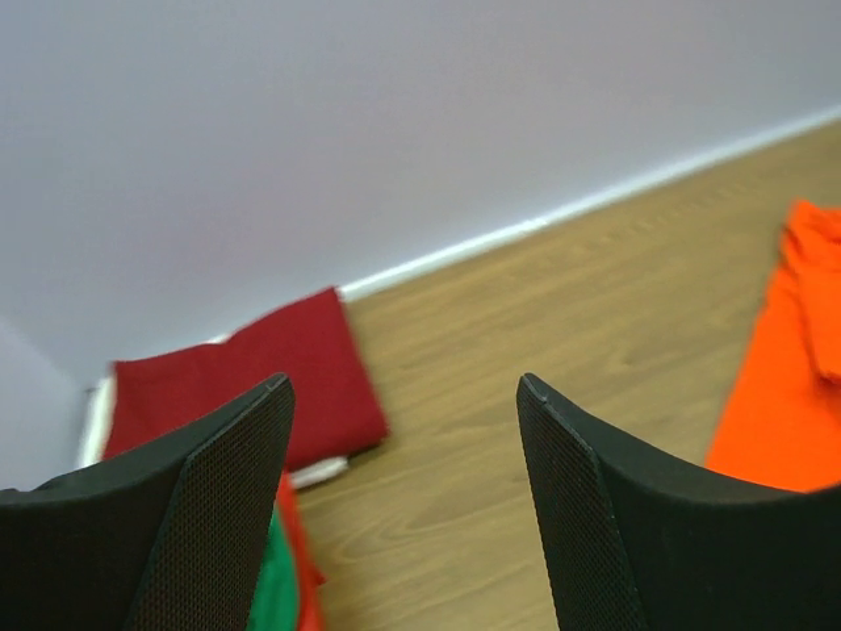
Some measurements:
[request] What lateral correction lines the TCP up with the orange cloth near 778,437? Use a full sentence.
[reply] The off-center distance of the orange cloth near 778,437 from the gripper centerline is 11.2 inches right.
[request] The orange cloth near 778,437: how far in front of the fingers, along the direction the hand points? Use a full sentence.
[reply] The axial distance from the jaws to the orange cloth near 778,437 is 4.1 inches.
